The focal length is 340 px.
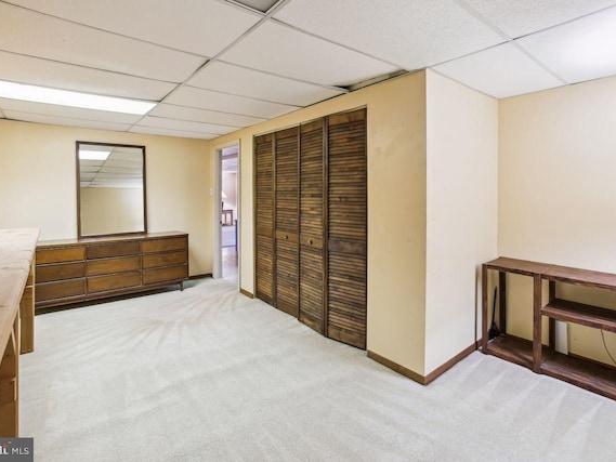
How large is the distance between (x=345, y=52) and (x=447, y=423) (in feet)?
7.79

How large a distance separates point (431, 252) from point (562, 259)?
4.23ft

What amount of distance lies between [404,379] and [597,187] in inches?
83.7

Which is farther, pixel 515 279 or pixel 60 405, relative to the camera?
pixel 515 279

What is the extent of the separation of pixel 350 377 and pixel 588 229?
2231 millimetres

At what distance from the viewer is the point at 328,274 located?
3.32 meters

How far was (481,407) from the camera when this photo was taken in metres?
2.22

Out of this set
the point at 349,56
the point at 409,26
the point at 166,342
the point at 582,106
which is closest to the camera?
the point at 409,26

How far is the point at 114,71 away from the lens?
2.41 m

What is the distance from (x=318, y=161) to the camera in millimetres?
3360

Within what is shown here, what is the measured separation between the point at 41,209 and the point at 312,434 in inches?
171

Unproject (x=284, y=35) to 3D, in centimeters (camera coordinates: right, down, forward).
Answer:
(-13, -109, 186)

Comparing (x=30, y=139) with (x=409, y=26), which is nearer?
(x=409, y=26)

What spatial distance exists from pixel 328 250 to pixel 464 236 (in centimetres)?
122

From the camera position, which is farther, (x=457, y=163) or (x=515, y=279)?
(x=515, y=279)

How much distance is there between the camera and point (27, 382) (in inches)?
97.5

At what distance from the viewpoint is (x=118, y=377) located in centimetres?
256

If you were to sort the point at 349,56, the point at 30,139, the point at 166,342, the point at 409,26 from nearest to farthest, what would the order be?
the point at 409,26
the point at 349,56
the point at 166,342
the point at 30,139

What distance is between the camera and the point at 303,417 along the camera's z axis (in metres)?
2.12

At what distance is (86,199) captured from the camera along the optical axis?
453 centimetres

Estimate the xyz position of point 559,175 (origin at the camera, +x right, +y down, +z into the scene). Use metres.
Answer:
(2.12, -0.47, 2.86)

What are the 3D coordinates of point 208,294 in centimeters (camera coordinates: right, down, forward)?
(-140, 89, 471)

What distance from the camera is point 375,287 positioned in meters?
2.84
